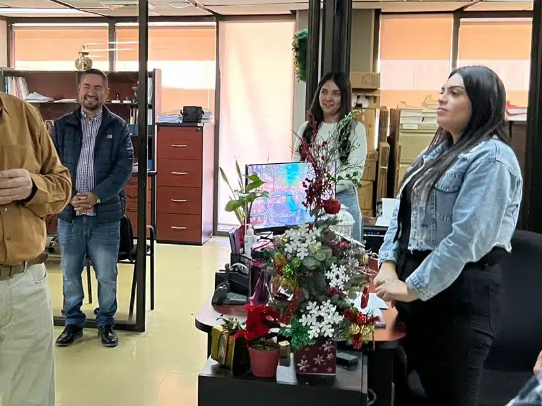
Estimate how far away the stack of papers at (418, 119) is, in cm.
664.8
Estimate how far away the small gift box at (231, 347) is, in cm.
206.1
